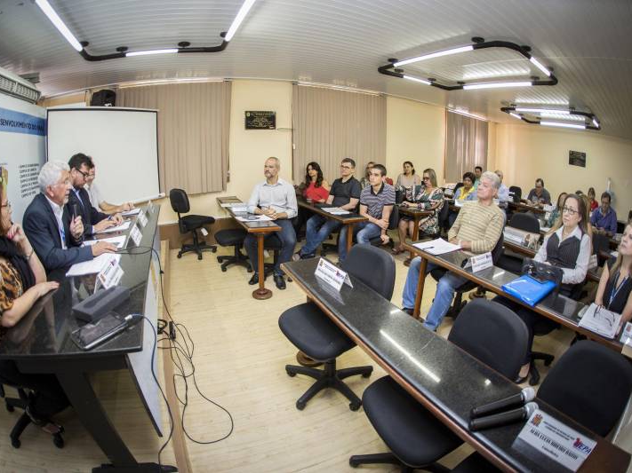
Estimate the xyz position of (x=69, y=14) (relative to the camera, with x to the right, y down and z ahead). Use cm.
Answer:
(-181, -163, 242)

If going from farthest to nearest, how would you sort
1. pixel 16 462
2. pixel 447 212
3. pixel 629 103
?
pixel 447 212
pixel 629 103
pixel 16 462

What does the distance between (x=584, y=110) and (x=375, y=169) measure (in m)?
4.28

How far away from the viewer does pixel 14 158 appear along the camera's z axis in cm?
284

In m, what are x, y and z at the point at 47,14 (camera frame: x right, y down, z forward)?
(-1.82, -1.51, 2.24)

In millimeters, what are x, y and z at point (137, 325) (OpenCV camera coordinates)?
(-821, 408, 1526)

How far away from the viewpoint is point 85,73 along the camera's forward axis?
3.98 metres

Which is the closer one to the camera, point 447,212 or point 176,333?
point 176,333

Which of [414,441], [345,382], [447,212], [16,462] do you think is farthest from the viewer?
[447,212]

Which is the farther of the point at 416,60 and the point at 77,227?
the point at 416,60

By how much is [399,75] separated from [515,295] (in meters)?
3.73

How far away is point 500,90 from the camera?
17.6 ft

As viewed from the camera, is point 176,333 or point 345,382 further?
point 176,333

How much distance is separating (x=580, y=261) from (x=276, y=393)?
8.35ft

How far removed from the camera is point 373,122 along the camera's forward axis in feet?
23.2

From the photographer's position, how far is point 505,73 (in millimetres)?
4403

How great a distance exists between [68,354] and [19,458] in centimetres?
96

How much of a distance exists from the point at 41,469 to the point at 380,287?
207cm

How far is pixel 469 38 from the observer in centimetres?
330

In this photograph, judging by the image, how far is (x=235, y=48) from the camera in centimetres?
375

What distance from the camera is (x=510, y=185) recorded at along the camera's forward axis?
1100cm

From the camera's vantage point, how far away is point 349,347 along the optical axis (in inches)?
80.5

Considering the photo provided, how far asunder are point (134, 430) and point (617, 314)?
289 centimetres
